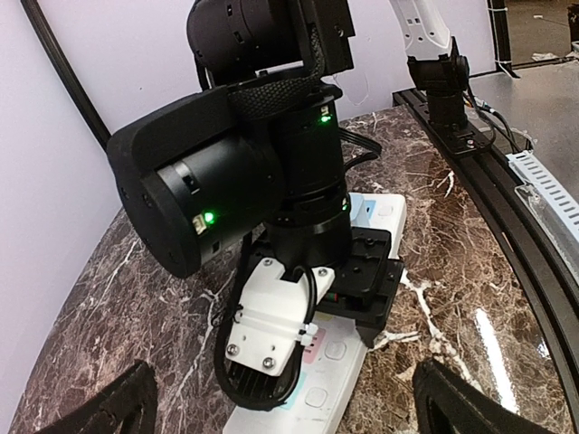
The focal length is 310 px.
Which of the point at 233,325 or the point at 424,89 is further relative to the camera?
the point at 424,89

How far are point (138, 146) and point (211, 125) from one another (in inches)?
1.25

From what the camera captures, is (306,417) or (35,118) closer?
(306,417)

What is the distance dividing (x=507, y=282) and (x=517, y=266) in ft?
0.079

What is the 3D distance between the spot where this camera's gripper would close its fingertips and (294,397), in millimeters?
145

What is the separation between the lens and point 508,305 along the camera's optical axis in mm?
219

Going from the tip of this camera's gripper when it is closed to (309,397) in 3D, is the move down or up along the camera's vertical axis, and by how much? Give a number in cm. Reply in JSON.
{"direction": "down", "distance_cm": 8.1}

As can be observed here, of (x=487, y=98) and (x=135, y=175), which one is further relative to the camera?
(x=487, y=98)

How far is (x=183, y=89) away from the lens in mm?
667

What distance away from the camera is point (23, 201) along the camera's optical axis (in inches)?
18.83

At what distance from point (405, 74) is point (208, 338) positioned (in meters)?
0.658

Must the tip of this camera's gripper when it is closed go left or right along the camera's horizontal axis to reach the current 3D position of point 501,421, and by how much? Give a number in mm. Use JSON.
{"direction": "right", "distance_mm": 50}

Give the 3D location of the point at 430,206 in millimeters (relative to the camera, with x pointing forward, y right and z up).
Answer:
(348, 180, 14)

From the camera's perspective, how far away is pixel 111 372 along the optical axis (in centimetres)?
32.5

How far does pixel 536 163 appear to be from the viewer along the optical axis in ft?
1.041

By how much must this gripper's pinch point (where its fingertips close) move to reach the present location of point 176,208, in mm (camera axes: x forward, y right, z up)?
(14, -40, 58)

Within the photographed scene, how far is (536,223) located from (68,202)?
2.756ft

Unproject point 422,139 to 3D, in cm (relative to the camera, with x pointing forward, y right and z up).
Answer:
(46.1, 22.8, 12.8)

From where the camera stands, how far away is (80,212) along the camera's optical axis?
627mm

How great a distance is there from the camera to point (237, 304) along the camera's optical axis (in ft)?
0.609

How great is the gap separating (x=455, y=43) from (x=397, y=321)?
1.253 feet

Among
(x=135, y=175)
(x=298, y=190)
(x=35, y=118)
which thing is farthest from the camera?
(x=35, y=118)

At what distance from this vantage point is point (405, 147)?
46.0cm

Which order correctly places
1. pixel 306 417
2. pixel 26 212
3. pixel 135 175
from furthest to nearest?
1. pixel 26 212
2. pixel 306 417
3. pixel 135 175

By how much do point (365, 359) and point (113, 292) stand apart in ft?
1.350

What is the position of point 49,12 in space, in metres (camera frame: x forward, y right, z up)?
(0.514, -0.597, 0.529)

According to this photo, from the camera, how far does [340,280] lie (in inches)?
7.39
